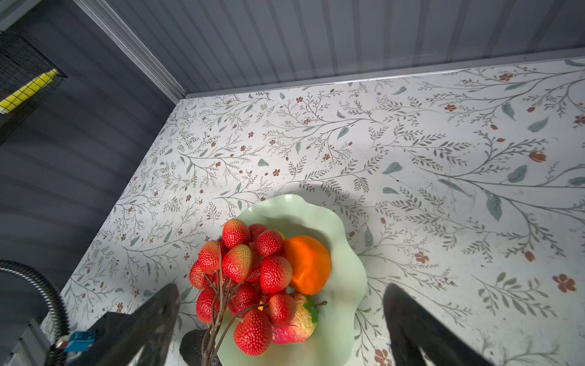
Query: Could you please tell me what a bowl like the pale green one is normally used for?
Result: It is normally used for holding or serving food.
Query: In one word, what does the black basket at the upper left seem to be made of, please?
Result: Wire
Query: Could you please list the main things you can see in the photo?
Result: Bowl, strawberries, orange fruit, red-yellow fruit, stems, patterned tablecloth, wire basket
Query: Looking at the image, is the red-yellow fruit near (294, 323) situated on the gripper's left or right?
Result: right
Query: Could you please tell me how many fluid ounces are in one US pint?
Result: 16 fluid ounces
